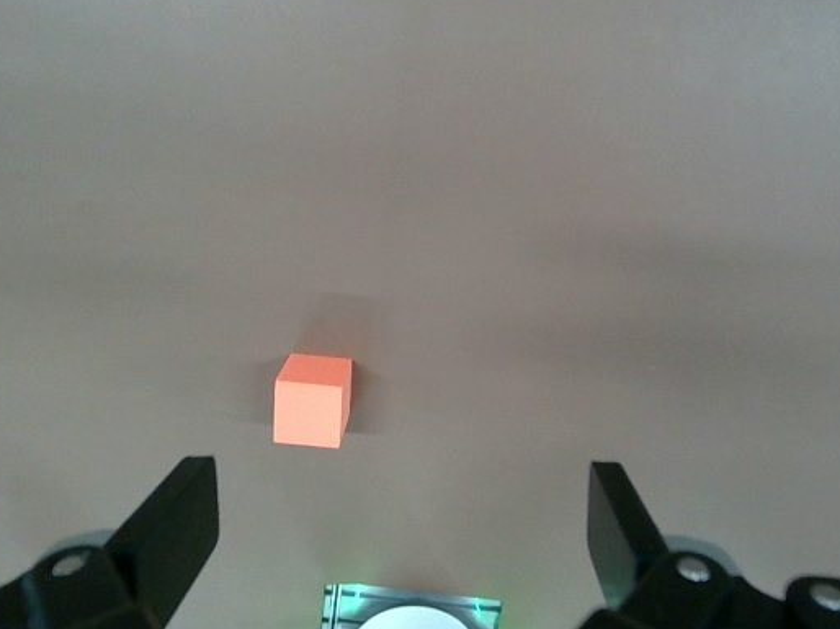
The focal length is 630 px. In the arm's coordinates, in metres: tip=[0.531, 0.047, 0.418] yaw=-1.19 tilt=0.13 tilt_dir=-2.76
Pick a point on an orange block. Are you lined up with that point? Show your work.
Orange block: at (312, 383)
Spot straight below the gripper: (433, 194)
Error right in the picture ~ -0.109 m
Error up in the picture ~ -0.156 m
Picture right, in the arm's axes = (cos(yaw), sin(yaw)) = (cos(-1.19), sin(-1.19)) = (0.372, -0.928)
Picture up, in the arm's axes = (-sin(yaw), cos(yaw)) = (0.928, 0.372)
Move = error right * picture right + error up * picture up = -0.109 * (0.372, -0.928) + (-0.156) * (0.928, 0.372) = (-0.185, 0.043) m
New position = tip + move = (0.531, 0.047) + (-0.185, 0.043) = (0.346, 0.090) m
Length of the move = sqrt((-0.185)**2 + 0.043**2) = 0.190 m
Lined up (within 0.02 m)? 0.190 >= 0.02, so no
